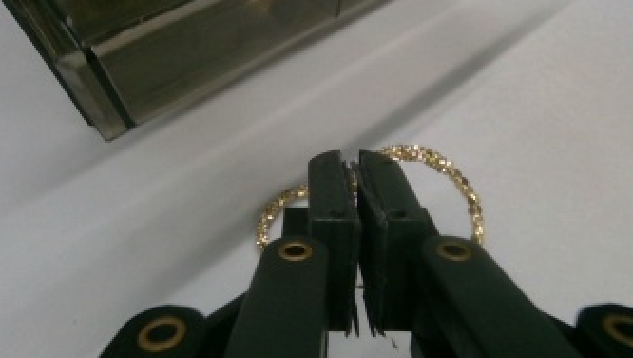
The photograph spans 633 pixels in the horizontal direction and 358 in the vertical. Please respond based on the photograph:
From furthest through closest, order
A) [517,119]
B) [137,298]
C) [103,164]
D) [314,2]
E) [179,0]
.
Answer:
[517,119], [103,164], [137,298], [314,2], [179,0]

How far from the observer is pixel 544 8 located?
248mm

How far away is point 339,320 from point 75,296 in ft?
0.393

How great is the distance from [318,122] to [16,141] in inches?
5.45

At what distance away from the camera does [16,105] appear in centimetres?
19.2

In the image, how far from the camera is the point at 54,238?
16.3 cm

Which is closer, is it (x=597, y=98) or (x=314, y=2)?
(x=314, y=2)

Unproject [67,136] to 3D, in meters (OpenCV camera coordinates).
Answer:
(-0.115, -0.020, 0.186)

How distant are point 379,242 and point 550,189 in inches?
5.60

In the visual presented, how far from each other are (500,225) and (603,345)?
0.417 ft

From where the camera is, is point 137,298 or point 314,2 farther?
point 137,298

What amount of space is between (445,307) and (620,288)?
147mm

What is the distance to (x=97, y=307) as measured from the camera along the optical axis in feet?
0.498

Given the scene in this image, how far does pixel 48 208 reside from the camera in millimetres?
169

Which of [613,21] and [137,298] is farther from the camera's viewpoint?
[613,21]

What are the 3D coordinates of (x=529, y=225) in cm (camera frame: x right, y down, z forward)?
(9.1, 2.0, 17.8)

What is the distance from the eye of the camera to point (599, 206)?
18.5 centimetres

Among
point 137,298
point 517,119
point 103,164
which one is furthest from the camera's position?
point 517,119

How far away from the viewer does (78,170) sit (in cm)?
17.8

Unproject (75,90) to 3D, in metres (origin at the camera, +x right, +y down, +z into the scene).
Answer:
(-0.054, -0.020, 0.090)

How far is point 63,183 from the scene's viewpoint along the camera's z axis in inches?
6.88

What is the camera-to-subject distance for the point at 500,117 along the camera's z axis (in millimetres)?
206
